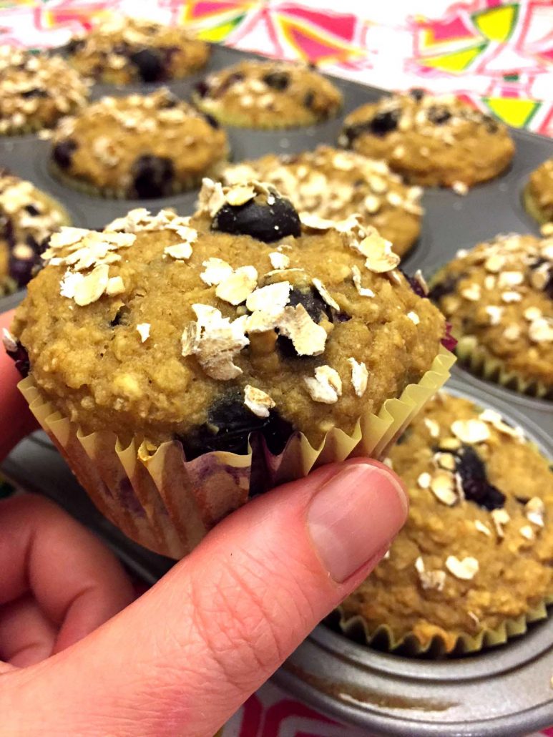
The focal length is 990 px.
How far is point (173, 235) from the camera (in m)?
0.17
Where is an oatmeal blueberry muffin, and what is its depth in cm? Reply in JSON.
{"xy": [220, 353], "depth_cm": 15.0}
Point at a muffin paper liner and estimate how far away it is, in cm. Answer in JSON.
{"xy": [213, 476], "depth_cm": 15.6}
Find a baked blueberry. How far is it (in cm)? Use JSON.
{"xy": [235, 428], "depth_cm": 15.0}
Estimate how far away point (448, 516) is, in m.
0.20
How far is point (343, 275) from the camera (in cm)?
16.4
